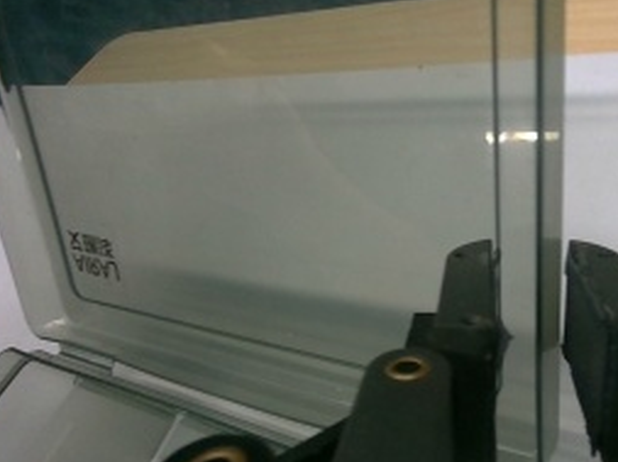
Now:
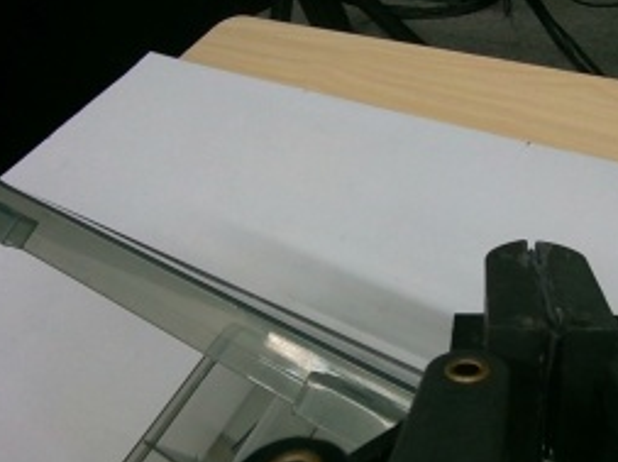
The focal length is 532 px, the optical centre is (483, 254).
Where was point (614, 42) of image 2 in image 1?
hidden
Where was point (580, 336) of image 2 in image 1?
on the gripper
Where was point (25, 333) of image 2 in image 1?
out of view
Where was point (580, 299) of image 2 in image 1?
on the gripper
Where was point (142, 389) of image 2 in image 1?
out of view
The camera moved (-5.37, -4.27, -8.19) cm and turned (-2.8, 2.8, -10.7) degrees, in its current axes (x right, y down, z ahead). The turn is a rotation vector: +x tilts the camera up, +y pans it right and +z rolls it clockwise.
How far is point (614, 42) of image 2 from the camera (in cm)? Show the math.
In image 1: hidden, so can't triangulate
Depth ≈ 140.8 cm
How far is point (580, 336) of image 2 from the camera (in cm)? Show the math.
In image 1: it moves with the camera, so can't triangulate
Depth ≈ 8.0 cm
